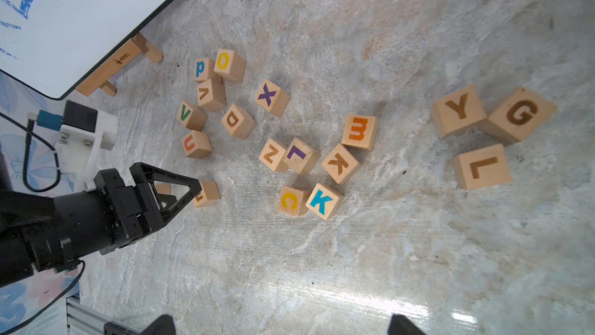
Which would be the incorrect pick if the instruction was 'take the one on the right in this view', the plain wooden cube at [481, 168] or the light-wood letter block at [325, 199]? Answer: the light-wood letter block
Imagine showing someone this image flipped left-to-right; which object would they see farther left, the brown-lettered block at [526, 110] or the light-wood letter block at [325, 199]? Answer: the brown-lettered block
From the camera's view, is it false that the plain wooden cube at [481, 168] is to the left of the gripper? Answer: yes
